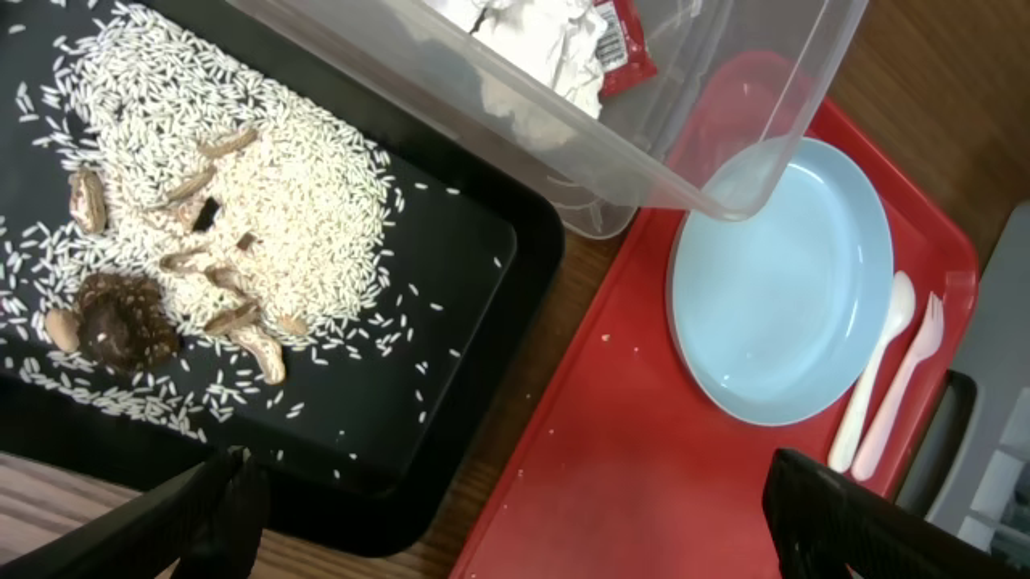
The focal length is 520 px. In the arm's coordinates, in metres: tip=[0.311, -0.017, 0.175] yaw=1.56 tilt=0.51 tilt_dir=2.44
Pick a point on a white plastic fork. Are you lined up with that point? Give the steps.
White plastic fork: at (931, 330)
Where the gripper would land: (393, 332)
Error right in the image ≈ 0.406 m
Error up in the image ≈ -0.014 m
Image right, in the arm's axes = (cos(yaw), sin(yaw)) = (cos(1.56), sin(1.56)) = (0.011, 1.000)
Image up, in the arm's axes = (-sin(yaw), cos(yaw)) = (-1.000, 0.011)
Move = error right × image right + error up × image up = 0.406 × (0.011, 1.000) + (-0.014) × (-1.000, 0.011) = (0.018, 0.406) m
Target = tip + move = (0.311, -0.017) + (0.018, 0.406) = (0.329, 0.389) m
Distance to move = √(0.018² + 0.406²) = 0.406 m
Lined up (within 0.02 m)? 0.406 ≥ 0.02, so no
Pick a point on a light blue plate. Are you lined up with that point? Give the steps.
Light blue plate: at (781, 275)
Where the gripper would land: (393, 332)
Error right in the image ≈ 0.257 m
Error up in the image ≈ 0.029 m
Image right, in the arm's axes = (cos(yaw), sin(yaw)) = (cos(1.56), sin(1.56)) = (0.011, 1.000)
Image up, in the arm's axes = (-sin(yaw), cos(yaw)) = (-1.000, 0.011)
Move = error right × image right + error up × image up = 0.257 × (0.011, 1.000) + 0.029 × (-1.000, 0.011) = (-0.026, 0.257) m
Target = tip + move = (0.311, -0.017) + (-0.026, 0.257) = (0.285, 0.240) m
Distance to move = √((-0.026)² + 0.257²) = 0.258 m
Lined up (within 0.02 m)? 0.258 ≥ 0.02, so no
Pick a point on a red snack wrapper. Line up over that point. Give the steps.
Red snack wrapper: at (628, 63)
Where the gripper would land: (393, 332)
Error right in the image ≈ 0.125 m
Error up in the image ≈ 0.146 m
Image right, in the arm's axes = (cos(yaw), sin(yaw)) = (cos(1.56), sin(1.56)) = (0.011, 1.000)
Image up, in the arm's axes = (-sin(yaw), cos(yaw)) = (-1.000, 0.011)
Move = error right × image right + error up × image up = 0.125 × (0.011, 1.000) + 0.146 × (-1.000, 0.011) = (-0.145, 0.127) m
Target = tip + move = (0.311, -0.017) + (-0.145, 0.127) = (0.166, 0.110) m
Distance to move = √((-0.145)² + 0.127²) = 0.193 m
Lined up before the move (within 0.02 m)? 0.193 ≥ 0.02, so no
